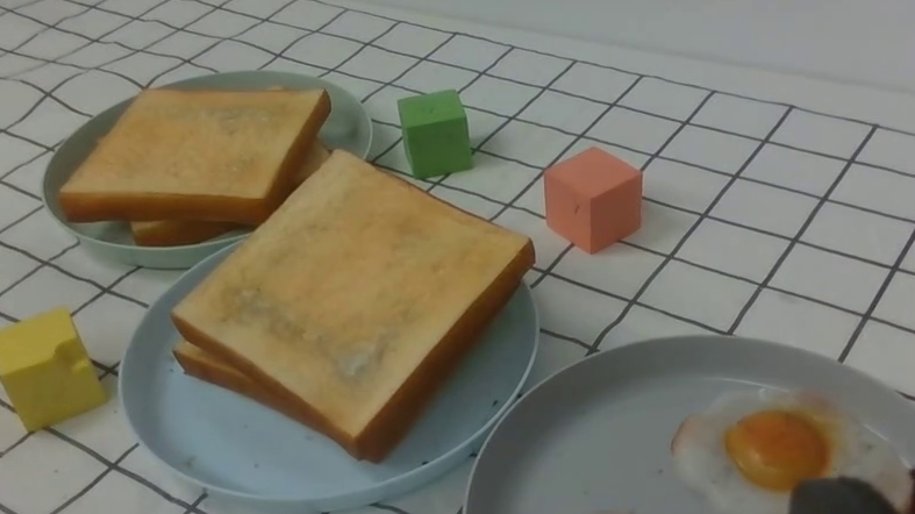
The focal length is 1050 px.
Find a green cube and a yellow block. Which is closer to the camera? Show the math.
Green cube: at (434, 118), depth ~ 58.7 cm
Yellow block: at (47, 371), depth ~ 46.1 cm
Comparison: 46.1 < 58.7
Closer to the camera: yellow block
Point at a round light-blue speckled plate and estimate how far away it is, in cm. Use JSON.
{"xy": [233, 447], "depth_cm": 45.3}
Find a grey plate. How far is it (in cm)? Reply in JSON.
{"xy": [573, 458], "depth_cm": 42.7}
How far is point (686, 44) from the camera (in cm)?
67.3
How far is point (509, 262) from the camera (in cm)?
44.6
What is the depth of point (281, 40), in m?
0.768
